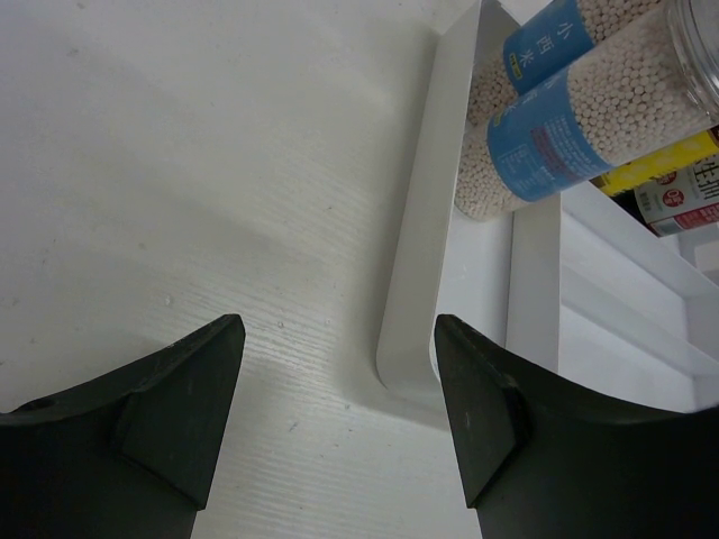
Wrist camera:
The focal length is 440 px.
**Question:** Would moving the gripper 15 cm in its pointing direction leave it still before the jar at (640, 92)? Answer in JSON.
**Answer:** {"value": false}

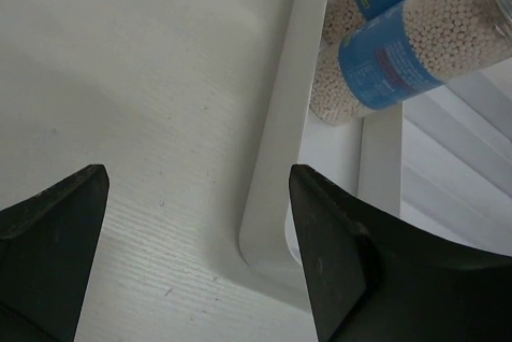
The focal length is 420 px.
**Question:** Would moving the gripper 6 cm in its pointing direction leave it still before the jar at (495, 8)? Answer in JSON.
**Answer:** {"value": true}

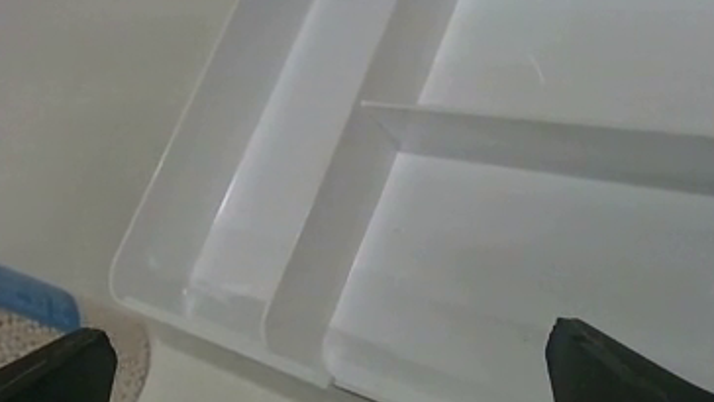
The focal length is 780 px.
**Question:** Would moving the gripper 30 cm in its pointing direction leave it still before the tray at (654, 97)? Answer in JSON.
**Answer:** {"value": false}

